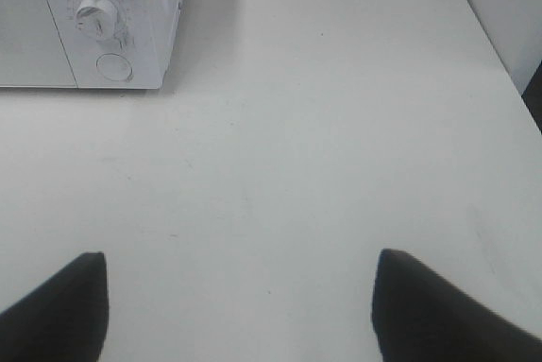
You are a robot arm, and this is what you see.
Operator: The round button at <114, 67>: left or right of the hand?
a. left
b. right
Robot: a
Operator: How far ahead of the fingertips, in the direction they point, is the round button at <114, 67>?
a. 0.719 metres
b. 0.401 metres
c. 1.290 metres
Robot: b
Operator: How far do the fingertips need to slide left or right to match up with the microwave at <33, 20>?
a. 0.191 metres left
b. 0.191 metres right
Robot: a
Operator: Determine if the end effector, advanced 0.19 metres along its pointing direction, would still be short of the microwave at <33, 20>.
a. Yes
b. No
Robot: a
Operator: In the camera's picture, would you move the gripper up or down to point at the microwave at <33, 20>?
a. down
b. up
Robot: b
